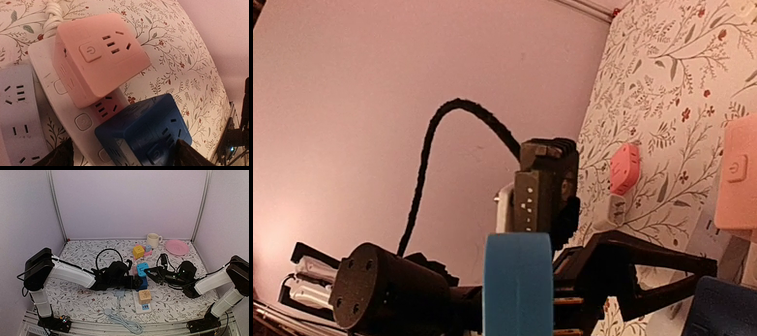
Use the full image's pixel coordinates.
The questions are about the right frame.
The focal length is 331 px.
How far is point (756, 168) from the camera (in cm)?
12.4
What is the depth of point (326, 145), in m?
0.705
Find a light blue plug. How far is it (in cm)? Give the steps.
Pixel: (517, 324)
Edge pixels: (482, 331), (553, 331)
Apparent size = 553 - 482 = 71 px
Physical size ~ 1.6 cm
Depth = focal length * physical size / apparent size = 331 * 1.6 / 71 = 7.5 cm
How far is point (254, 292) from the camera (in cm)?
70.0
